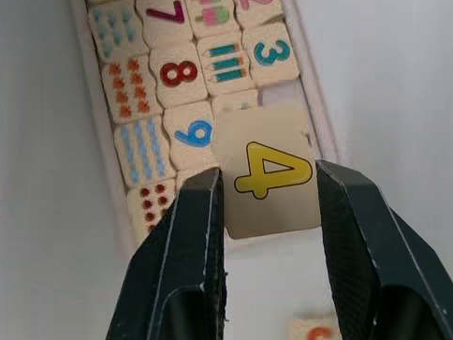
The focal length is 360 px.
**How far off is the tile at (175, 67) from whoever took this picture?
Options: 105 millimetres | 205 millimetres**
205 millimetres

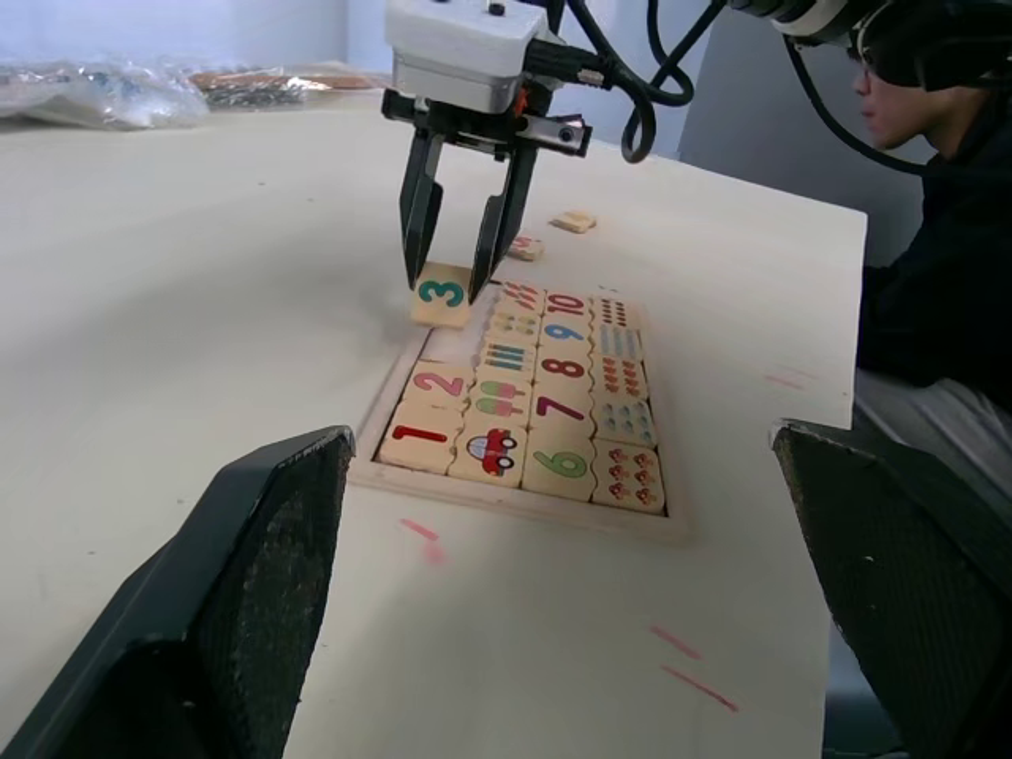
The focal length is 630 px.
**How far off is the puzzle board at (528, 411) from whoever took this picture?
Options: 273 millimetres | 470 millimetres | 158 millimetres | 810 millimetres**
273 millimetres

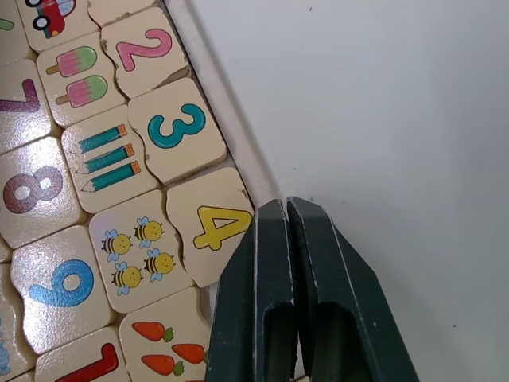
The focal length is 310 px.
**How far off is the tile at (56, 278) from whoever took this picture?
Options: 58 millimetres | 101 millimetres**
101 millimetres

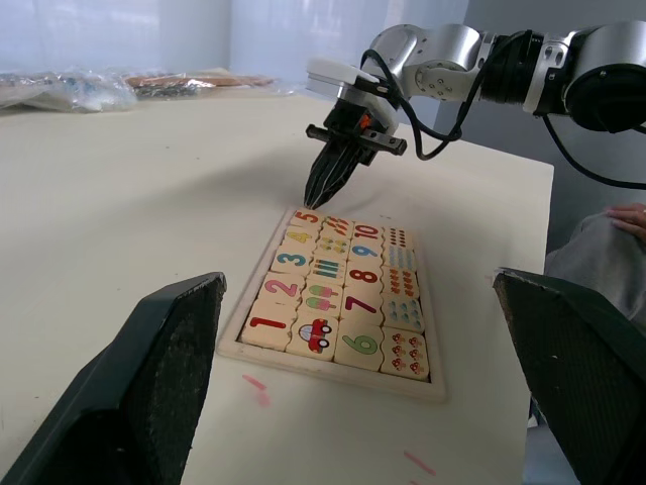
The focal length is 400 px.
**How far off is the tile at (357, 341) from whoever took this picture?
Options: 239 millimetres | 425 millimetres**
239 millimetres

